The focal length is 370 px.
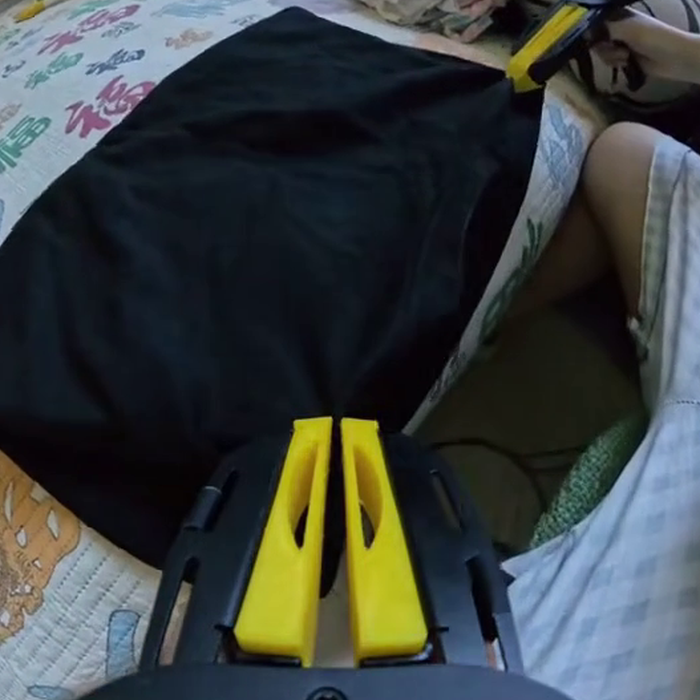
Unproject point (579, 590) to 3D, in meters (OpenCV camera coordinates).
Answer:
(0.129, 0.125, 0.154)

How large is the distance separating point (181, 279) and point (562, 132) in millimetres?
476

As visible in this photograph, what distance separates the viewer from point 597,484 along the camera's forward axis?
0.787 ft

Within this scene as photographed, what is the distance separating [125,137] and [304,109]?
0.170m

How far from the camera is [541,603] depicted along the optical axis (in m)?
0.159

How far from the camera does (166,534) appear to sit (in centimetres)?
19.5

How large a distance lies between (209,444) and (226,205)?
18.7 cm

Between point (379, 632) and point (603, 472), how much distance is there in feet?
0.903

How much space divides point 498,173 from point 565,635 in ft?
1.219

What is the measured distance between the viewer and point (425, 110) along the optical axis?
35.0cm

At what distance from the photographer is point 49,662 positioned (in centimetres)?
14.3

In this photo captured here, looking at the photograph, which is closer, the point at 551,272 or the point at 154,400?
the point at 154,400

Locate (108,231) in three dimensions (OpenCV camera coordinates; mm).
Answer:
(-184, -98, 249)

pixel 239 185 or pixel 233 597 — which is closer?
pixel 233 597

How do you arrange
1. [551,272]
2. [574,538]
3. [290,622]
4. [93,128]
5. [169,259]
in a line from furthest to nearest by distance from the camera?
[551,272], [93,128], [169,259], [574,538], [290,622]

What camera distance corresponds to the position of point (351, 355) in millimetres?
250

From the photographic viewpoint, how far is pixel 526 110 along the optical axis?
0.390 m

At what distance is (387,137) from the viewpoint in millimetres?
332

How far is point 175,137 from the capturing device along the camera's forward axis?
0.293m

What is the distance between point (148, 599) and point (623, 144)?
0.638 metres

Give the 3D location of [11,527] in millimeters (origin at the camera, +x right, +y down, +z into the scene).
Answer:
(-250, 118, 181)

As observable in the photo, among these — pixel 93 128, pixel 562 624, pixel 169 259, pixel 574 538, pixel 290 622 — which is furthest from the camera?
pixel 93 128

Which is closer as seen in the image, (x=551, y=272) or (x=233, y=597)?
(x=233, y=597)
